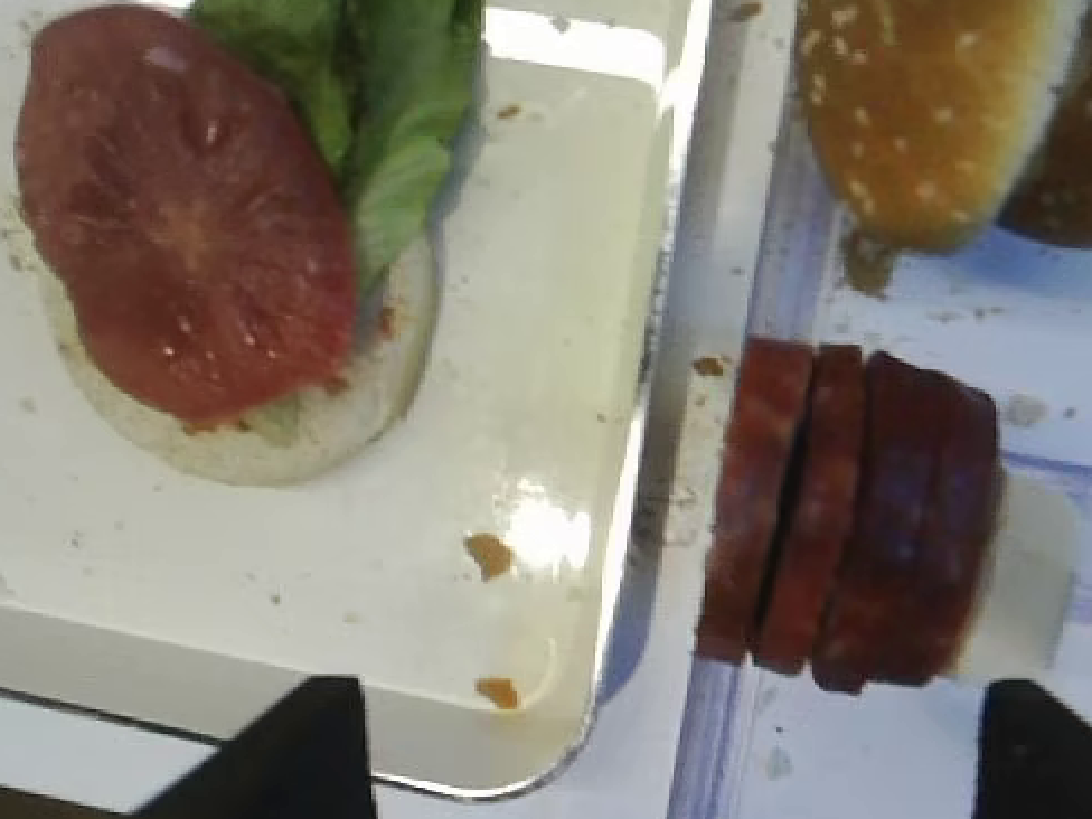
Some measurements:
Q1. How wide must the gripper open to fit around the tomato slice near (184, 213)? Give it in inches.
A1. 2.4 in or so.

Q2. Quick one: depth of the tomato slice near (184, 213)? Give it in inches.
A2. Maybe 8.5 in.

